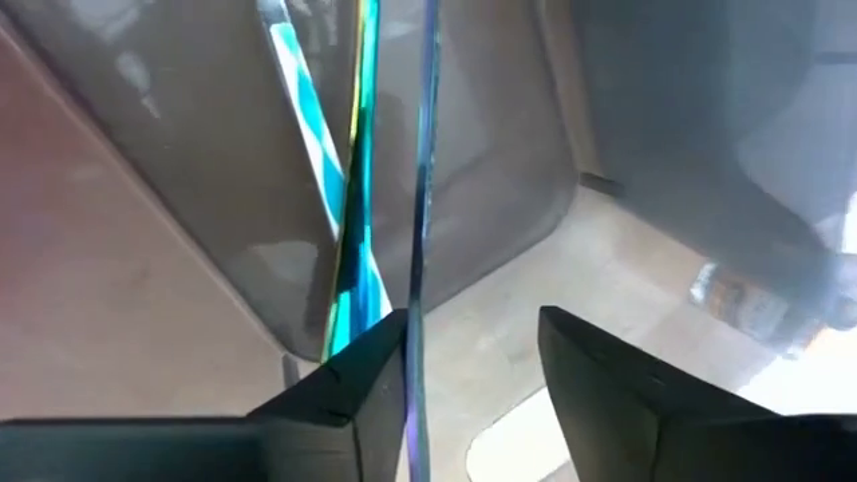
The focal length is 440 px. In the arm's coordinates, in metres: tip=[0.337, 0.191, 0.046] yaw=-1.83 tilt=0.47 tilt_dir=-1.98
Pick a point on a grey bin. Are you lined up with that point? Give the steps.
Grey bin: pixel (455, 174)
Going straight down, the gripper lands at: (403, 254)
Gap right in the picture ~ 0.019 m
Gap up in the picture ~ 0.025 m
Picture right, in the arm's axes = (cos(yaw), sin(yaw)) = (cos(-1.83), sin(-1.83)) = (-0.256, -0.967)
Picture up, in the arm's axes = (-sin(yaw), cos(yaw)) = (0.967, -0.256)
Move = gap right * picture right + gap up * picture up = 0.019 * (-0.256, -0.967) + 0.025 * (0.967, -0.256) = (0.019, -0.025) m
New position = tip + move = (0.337, 0.191) + (0.019, -0.025) = (0.356, 0.166) m
Length of the move = sqrt(0.019**2 + (-0.025)**2) = 0.031 m
Lined up (within 0.02 m)? 0.031 >= 0.02, so no
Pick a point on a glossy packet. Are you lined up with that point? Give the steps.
Glossy packet: pixel (351, 201)
Going straight down, the gripper lands at: (403, 254)
Gap right in the picture ~ -0.018 m
Gap up in the picture ~ 0.022 m
Picture right, in the arm's axes = (cos(yaw), sin(yaw)) = (cos(-1.83), sin(-1.83)) = (-0.256, -0.967)
Picture up, in the arm's axes = (-sin(yaw), cos(yaw)) = (0.967, -0.256)
Move = gap right * picture right + gap up * picture up = -0.018 * (-0.256, -0.967) + 0.022 * (0.967, -0.256) = (0.026, 0.012) m
New position = tip + move = (0.337, 0.191) + (0.026, 0.012) = (0.363, 0.203) m
Length of the move = sqrt(0.026**2 + 0.012**2) = 0.029 m
Lined up (within 0.02 m)? 0.029 >= 0.02, so no
